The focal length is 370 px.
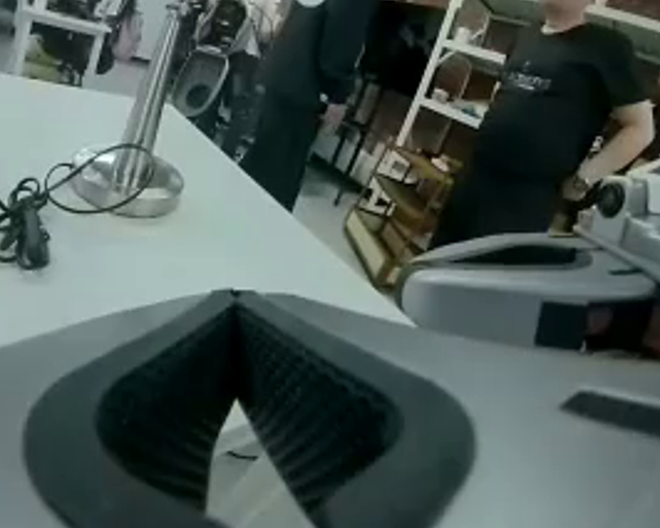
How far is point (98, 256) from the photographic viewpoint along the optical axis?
0.324m

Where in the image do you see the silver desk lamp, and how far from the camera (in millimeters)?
[147,105], 365 millimeters

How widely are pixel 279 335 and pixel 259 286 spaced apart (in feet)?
1.046

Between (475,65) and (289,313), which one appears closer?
(289,313)

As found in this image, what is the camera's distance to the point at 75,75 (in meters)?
2.122

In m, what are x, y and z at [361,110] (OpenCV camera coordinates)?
(0.308, -1.274, 3.055)

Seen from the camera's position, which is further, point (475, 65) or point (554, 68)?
point (475, 65)

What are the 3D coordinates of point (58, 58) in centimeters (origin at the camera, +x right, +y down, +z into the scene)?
(-204.7, -144.6, 202.1)

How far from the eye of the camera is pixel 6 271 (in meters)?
0.248

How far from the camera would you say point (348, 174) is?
3239mm

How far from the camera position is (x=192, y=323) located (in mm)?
103

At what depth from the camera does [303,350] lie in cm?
9.4

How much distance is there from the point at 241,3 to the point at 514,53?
5.254ft

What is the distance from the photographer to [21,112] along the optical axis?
443 millimetres

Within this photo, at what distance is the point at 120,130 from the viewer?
1.897 feet

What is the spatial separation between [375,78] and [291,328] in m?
3.052

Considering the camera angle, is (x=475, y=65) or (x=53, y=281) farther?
(x=475, y=65)

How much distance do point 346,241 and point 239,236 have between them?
2160mm
